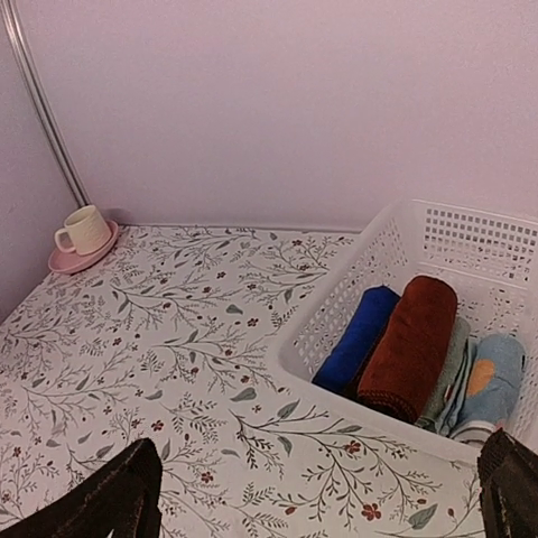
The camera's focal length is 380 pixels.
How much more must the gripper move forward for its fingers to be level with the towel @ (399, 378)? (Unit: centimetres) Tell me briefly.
To be level with the towel @ (399, 378), the gripper must still advance 18.4 centimetres.
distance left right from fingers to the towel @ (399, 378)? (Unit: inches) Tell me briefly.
Compared with the fingertips, the towel @ (399, 378) sits off to the side by 2.9 inches right.
